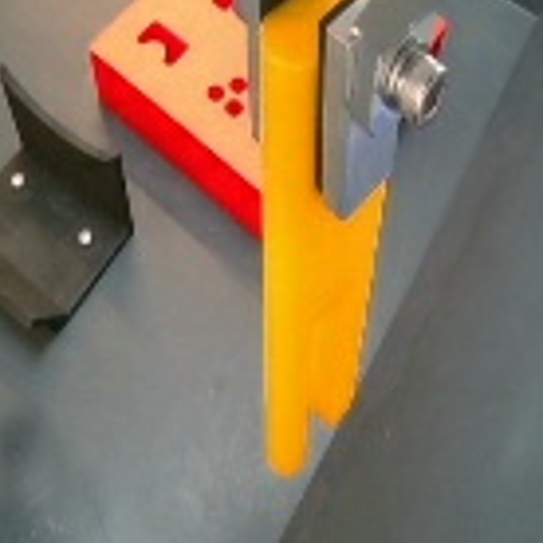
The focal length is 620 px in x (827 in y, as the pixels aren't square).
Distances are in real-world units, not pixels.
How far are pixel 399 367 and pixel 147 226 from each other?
224 mm

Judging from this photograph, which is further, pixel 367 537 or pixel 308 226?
pixel 367 537

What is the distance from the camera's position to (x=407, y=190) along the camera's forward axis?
541 millimetres

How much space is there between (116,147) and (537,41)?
0.423 metres

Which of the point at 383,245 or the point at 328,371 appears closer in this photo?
the point at 328,371

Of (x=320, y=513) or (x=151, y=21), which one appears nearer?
(x=320, y=513)

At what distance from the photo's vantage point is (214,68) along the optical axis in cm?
52.3

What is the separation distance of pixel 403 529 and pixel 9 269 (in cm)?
32.6

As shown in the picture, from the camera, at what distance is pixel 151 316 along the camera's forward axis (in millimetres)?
480

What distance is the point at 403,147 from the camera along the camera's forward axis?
0.562 metres

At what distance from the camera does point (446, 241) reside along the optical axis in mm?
499

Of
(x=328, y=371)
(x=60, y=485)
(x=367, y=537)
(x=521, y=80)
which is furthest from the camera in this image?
(x=521, y=80)

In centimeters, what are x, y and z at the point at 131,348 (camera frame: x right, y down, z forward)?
(-10.5, 4.3, 46.8)

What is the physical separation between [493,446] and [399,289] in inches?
6.98

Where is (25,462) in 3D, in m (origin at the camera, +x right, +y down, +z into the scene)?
(-0.170, 0.099, 0.429)

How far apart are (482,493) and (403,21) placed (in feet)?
0.842

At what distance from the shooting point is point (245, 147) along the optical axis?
0.488m

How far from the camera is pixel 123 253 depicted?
1.647 ft

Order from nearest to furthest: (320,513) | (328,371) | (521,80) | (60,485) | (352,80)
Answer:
(352,80), (328,371), (320,513), (60,485), (521,80)

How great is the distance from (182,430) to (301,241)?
1.014 feet

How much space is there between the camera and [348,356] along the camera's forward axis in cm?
21.1

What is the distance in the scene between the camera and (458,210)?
51.7 cm

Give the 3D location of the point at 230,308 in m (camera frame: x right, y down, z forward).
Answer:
(-0.032, 0.022, 0.485)
